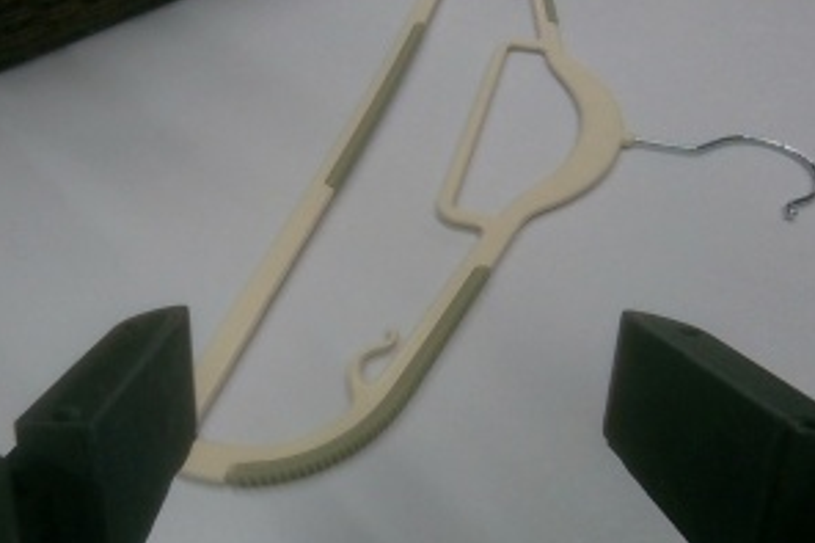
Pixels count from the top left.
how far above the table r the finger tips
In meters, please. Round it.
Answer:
roughly 0.08m
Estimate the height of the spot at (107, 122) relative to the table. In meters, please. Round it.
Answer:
roughly 0.00m
